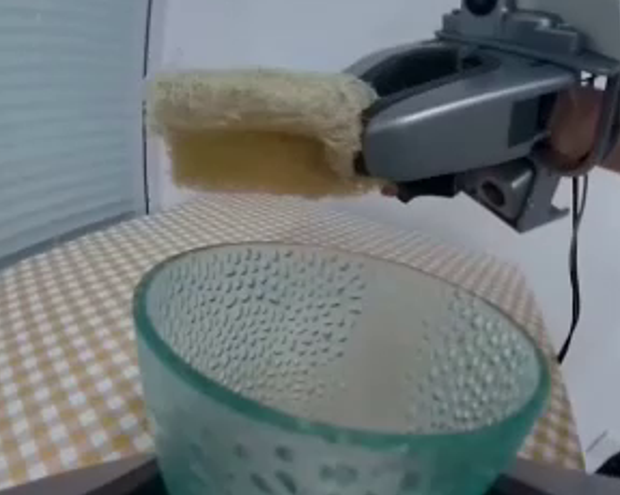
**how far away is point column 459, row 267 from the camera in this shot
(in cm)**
46.7 cm.

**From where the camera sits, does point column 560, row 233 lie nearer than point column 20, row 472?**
No.

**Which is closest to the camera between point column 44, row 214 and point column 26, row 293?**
Point column 26, row 293.

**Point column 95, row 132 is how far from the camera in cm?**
40.5 cm.

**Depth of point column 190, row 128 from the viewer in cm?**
9.0 cm.

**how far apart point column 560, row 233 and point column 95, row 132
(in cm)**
76.4 cm.

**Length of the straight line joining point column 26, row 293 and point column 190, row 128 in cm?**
31.9 cm.

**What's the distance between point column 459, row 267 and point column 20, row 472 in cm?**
53.2 cm.

